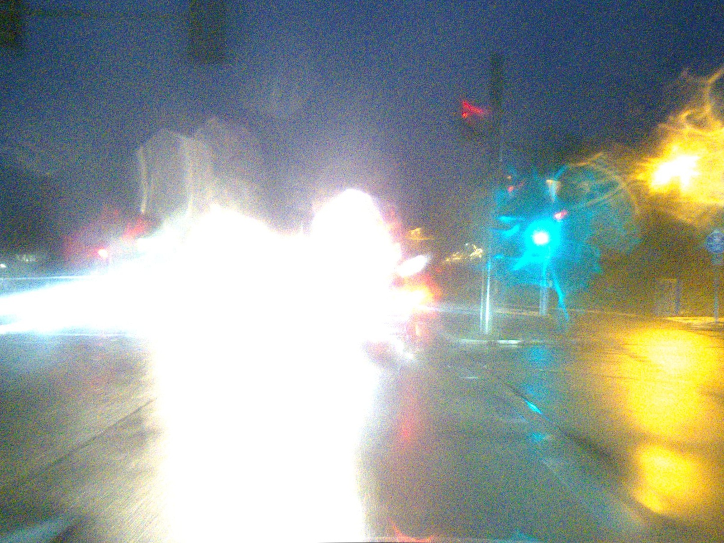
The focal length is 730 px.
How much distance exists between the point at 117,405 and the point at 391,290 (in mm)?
5455

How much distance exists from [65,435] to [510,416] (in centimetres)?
432

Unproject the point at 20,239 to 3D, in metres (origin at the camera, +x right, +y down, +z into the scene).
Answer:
(-35.86, -3.18, 77.36)

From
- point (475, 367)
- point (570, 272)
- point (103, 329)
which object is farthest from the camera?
point (570, 272)

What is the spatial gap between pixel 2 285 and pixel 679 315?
20.7m

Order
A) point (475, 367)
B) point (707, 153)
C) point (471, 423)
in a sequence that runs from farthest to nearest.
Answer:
point (707, 153) > point (475, 367) > point (471, 423)

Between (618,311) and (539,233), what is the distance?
5534 millimetres

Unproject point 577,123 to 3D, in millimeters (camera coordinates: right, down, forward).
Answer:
(7167, -4674, 24108)

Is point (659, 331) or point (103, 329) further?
point (659, 331)

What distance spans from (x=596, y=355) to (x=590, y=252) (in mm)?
29048

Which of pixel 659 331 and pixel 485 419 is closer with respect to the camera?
pixel 485 419

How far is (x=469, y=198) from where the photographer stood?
17.1 metres

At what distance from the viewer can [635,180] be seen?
39.9m

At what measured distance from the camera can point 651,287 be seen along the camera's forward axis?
31217mm

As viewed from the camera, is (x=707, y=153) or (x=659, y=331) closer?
(x=659, y=331)

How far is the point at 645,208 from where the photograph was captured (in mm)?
41509

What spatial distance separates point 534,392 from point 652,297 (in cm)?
2330

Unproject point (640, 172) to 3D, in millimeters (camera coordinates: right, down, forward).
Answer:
(15346, -5182, 39949)

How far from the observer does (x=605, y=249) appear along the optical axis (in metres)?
39.1

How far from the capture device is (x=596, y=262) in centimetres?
3752

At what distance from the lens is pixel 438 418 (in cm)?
750

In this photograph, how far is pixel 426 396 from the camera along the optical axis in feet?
28.5

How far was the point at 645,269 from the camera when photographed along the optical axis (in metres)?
32.9
